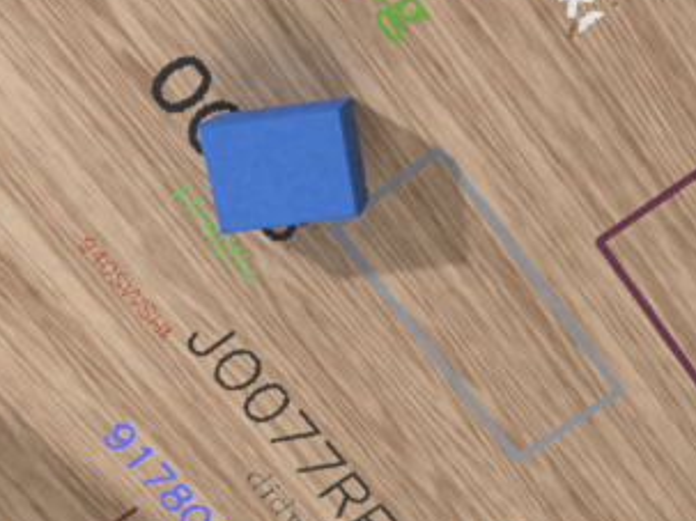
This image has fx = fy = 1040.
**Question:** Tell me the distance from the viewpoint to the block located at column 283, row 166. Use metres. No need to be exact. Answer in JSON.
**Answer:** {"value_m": 0.38}

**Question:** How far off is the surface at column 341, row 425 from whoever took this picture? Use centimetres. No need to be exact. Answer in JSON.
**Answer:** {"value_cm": 45}

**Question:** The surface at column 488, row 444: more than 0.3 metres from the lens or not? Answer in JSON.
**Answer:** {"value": true}

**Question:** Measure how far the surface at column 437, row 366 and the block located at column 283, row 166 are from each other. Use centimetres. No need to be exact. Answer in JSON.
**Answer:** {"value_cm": 11}

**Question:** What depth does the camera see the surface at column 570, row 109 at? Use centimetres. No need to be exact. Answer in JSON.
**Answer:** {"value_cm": 40}

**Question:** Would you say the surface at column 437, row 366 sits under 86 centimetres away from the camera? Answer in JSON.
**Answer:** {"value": true}

